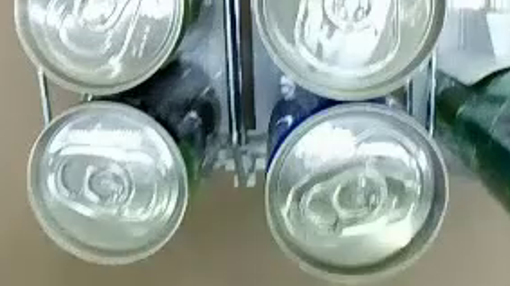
**Question:** What is the depth value of the can tops at 355,191? Round it.
**Answer:** Estimated at 18 centimetres.

**Question:** Width of the can tops at 355,191 greater than 4 centimetres? Write 1 for yes and 0 for no.
**Answer:** 1

